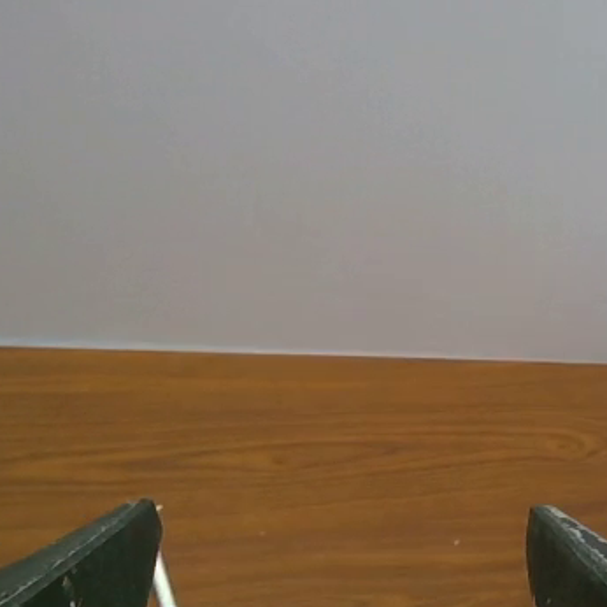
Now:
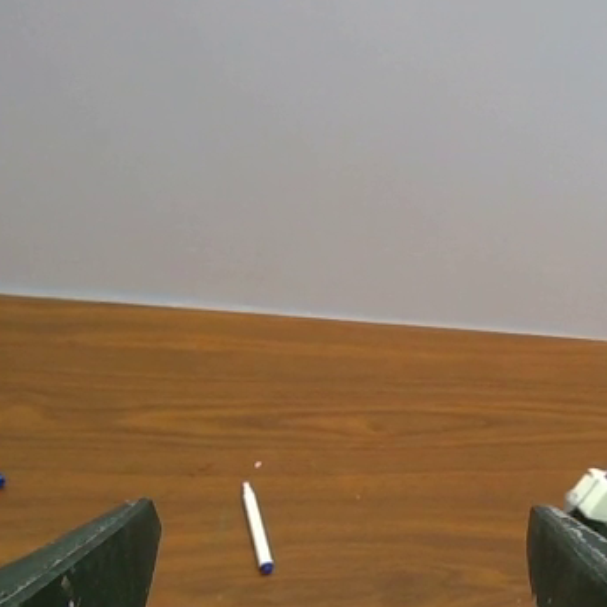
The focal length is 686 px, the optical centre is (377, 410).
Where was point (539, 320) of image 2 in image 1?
[435, 343]
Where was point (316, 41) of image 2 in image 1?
[197, 82]
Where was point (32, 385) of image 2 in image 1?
out of view
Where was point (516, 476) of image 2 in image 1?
[418, 501]
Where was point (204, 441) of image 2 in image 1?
[100, 487]
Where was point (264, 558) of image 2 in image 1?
[167, 606]
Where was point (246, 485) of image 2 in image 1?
hidden
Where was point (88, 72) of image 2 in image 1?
out of view
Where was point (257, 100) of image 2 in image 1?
[139, 140]
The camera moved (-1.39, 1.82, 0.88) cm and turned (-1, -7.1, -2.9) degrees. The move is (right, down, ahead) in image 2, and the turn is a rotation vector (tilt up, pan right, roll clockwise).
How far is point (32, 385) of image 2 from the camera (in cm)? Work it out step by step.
Same point in image 1: out of view, so can't triangulate
Depth ≈ 57.6 cm
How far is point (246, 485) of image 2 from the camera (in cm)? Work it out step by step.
Same point in image 1: hidden, so can't triangulate
Depth ≈ 55.3 cm
